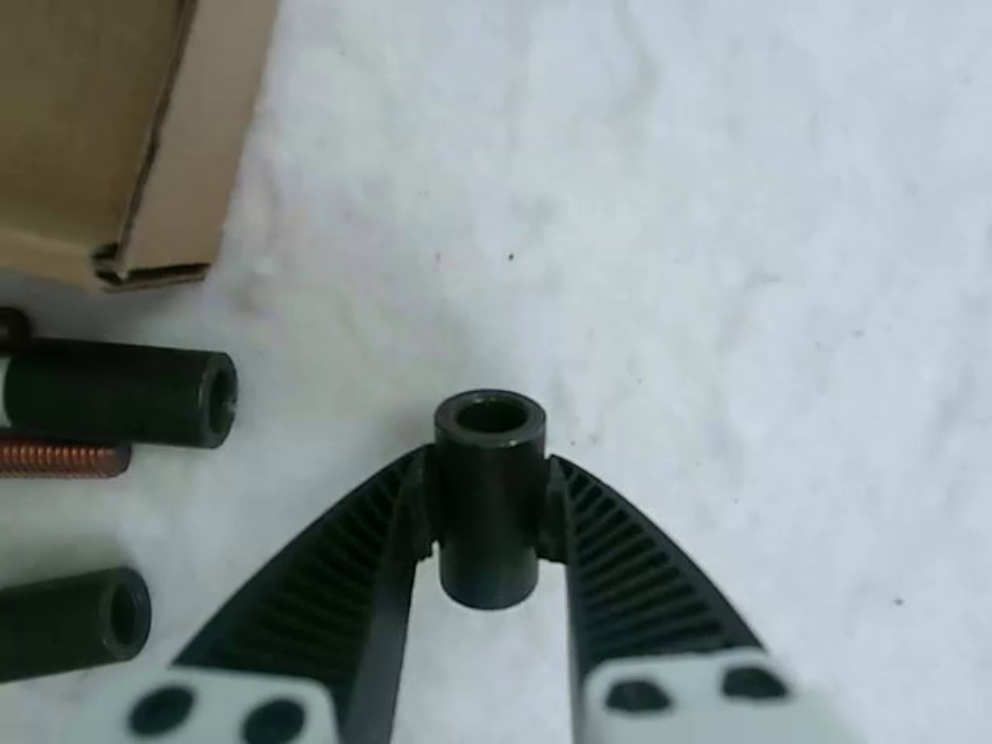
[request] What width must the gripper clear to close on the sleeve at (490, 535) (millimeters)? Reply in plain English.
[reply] The physical width of the sleeve at (490, 535) comes out to 18 mm.
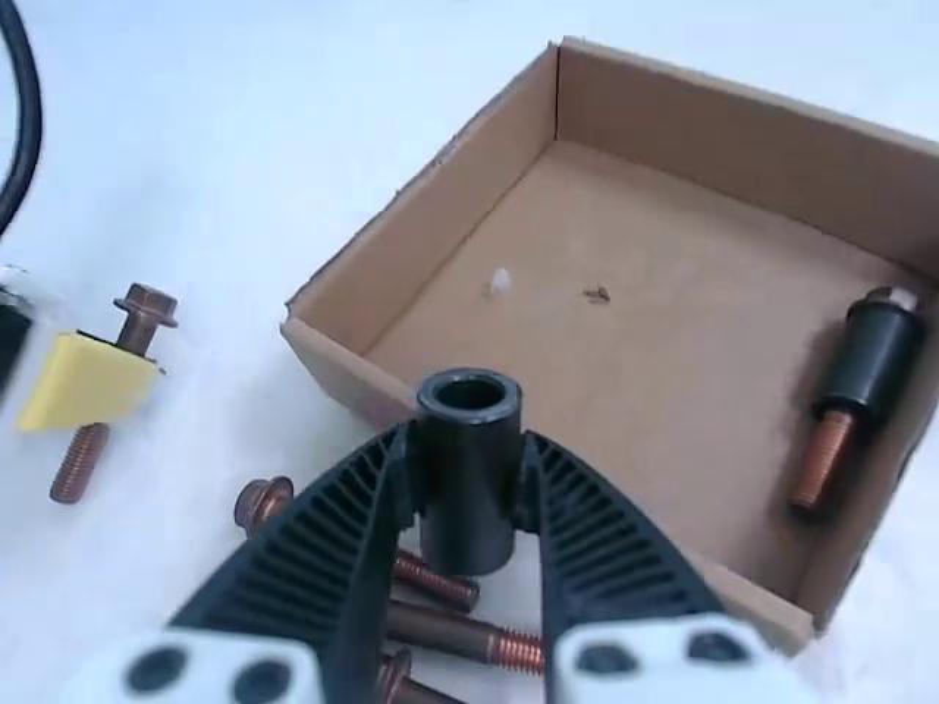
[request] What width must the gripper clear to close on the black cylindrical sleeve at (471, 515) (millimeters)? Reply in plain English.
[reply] The physical width of the black cylindrical sleeve at (471, 515) comes out to 19 mm.
